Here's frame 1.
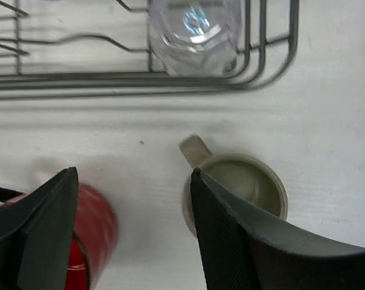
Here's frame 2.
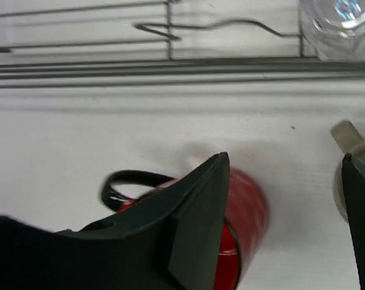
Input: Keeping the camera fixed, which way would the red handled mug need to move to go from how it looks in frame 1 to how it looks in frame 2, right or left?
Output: right
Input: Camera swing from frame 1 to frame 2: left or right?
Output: left
